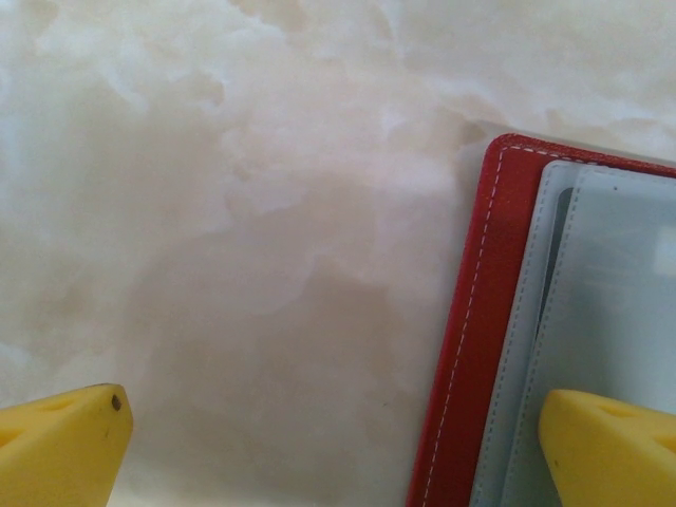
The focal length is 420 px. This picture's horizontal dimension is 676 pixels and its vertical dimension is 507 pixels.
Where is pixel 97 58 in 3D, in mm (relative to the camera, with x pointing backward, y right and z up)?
(-114, -65, 55)

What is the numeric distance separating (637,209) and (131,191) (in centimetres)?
12.3

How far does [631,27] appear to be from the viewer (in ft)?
0.34

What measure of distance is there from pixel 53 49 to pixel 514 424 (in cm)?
15.6

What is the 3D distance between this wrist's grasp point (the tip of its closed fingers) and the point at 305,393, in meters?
0.01

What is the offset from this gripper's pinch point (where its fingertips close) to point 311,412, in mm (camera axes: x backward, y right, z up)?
(-11, -6, -5)

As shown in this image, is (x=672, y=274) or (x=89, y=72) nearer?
(x=672, y=274)

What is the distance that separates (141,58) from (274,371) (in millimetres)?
92

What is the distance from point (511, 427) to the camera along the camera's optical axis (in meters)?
0.10

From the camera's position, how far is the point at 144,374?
0.356ft

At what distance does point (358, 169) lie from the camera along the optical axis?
0.11m

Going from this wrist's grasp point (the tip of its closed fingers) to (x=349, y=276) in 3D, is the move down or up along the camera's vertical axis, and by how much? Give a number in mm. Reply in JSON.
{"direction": "up", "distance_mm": 29}

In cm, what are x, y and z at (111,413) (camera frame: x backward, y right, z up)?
(-8.7, -4.7, -3.3)

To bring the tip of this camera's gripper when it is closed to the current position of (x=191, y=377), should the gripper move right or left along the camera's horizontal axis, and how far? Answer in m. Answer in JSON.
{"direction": "left", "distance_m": 0.037}

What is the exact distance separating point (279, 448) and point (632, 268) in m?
0.09

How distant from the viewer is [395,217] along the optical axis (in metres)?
0.11

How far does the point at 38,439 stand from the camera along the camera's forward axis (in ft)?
0.22

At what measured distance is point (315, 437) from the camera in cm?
10.5

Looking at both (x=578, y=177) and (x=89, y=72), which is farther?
(x=89, y=72)

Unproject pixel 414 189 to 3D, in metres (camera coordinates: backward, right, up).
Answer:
(-0.106, 0.021, 0.017)

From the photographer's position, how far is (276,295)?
10.7cm

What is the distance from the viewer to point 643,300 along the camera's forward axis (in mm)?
90

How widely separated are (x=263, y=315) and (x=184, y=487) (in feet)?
0.16

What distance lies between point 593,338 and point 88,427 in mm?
107
